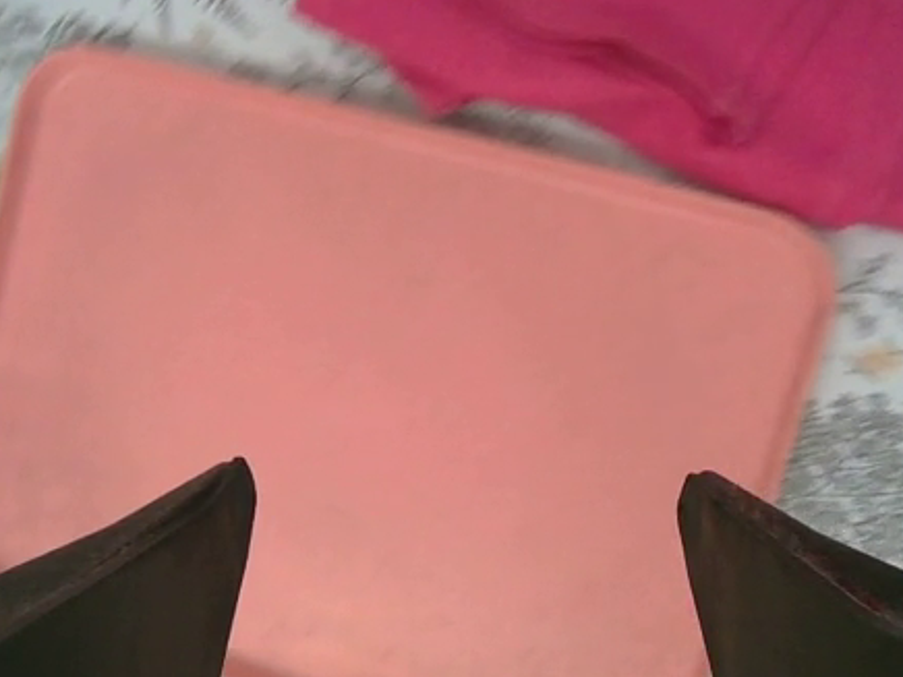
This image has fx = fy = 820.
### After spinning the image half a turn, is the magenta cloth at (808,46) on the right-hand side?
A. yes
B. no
B. no

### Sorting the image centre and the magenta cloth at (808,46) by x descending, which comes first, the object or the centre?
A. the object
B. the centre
A. the object

